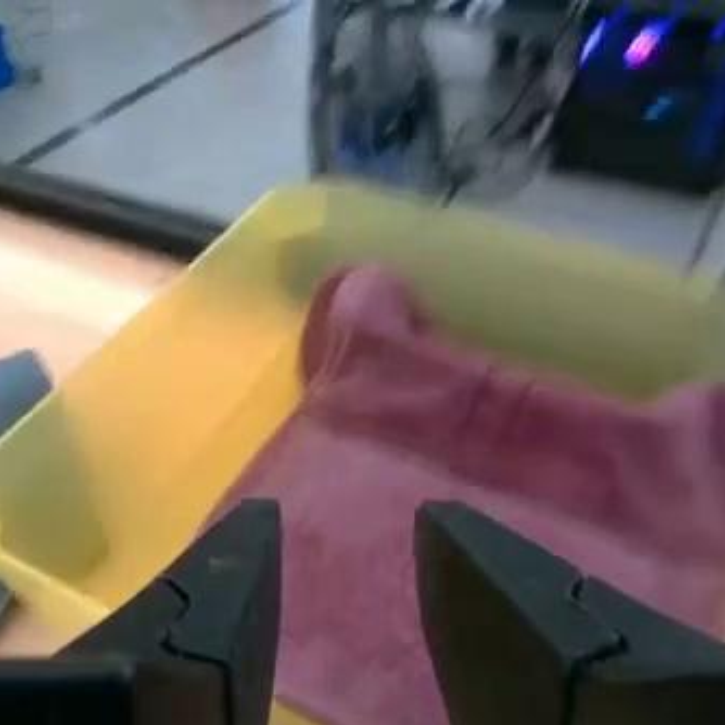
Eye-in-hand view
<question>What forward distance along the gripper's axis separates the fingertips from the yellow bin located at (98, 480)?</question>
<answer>0.099 metres</answer>
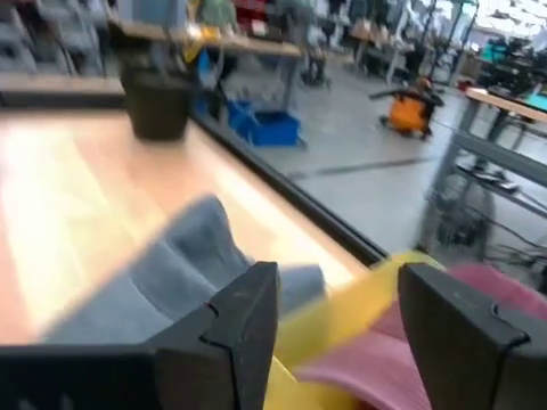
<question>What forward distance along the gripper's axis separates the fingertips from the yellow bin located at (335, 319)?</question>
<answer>0.126 metres</answer>
